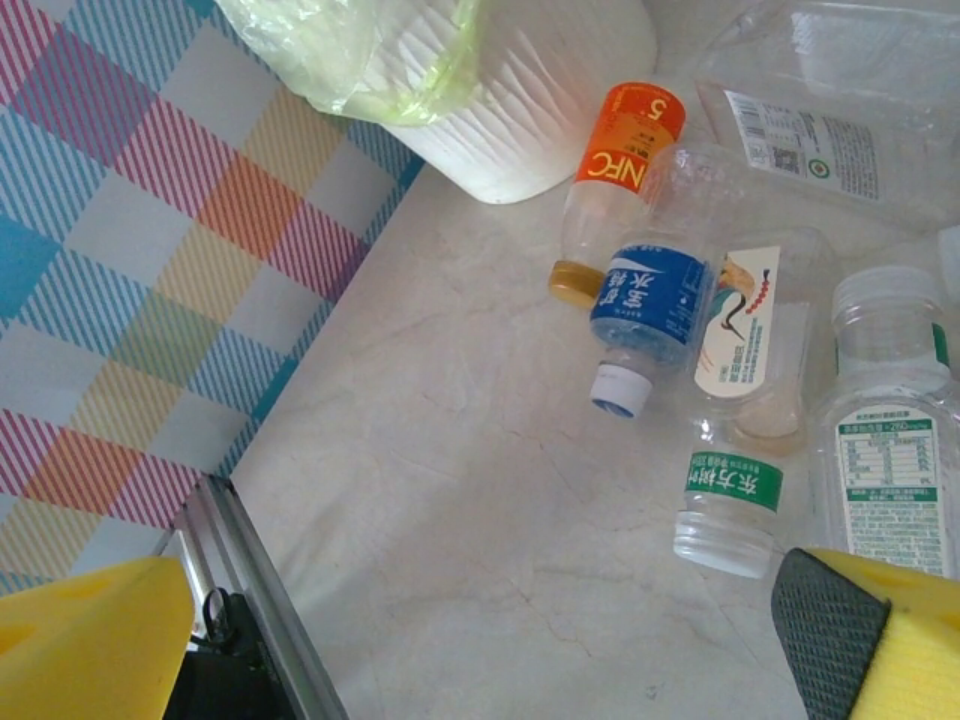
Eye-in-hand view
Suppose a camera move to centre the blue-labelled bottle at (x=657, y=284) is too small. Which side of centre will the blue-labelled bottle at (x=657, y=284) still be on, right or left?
Right
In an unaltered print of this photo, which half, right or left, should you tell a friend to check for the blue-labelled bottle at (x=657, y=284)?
Right
